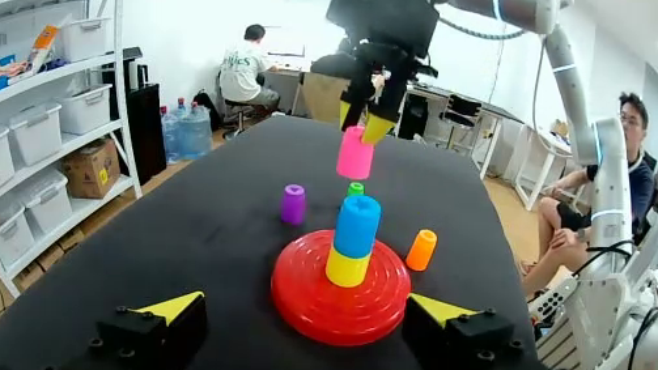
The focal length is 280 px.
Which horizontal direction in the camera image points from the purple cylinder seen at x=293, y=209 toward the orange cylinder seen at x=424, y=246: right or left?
Right

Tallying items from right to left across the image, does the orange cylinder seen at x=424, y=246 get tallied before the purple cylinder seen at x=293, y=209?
Yes

